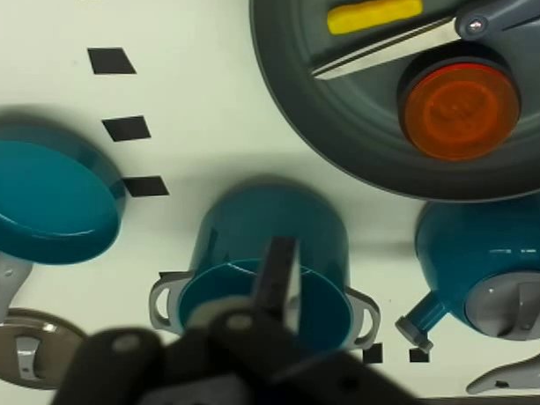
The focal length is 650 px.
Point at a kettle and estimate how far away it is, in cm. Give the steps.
Location: (507, 254)
Opposite edges: (492, 202), (516, 388)
Size in the image = sqrt((516 - 492)**2 + (388 - 202)**2) = 188 px
Real size ~ 11.5 cm
Distance = focal length * real size / size in the image = 650 * 11.5 / 188 = 39.8 cm
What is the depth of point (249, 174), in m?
0.448
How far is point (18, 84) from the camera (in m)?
0.402
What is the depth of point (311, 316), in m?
0.452
